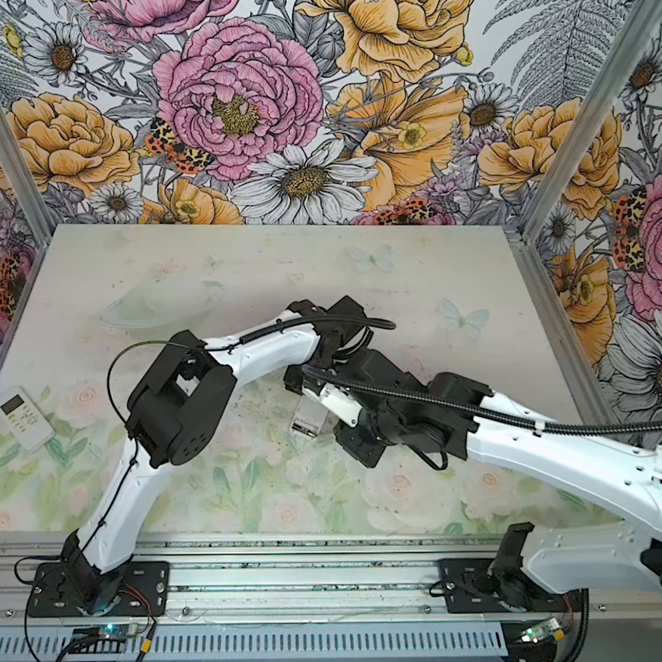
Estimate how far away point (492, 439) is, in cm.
50.7
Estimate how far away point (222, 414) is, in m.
0.566
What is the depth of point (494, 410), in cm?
50.8
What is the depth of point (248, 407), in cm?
94.3
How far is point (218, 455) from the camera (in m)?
0.888
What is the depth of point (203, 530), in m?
0.811
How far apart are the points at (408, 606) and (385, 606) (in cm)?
3.4
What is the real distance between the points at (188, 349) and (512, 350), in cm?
74.3
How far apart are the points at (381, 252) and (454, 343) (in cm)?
28.3
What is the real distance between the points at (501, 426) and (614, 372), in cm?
65.4
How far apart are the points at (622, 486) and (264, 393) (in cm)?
61.1
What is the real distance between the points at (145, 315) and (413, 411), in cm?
68.2
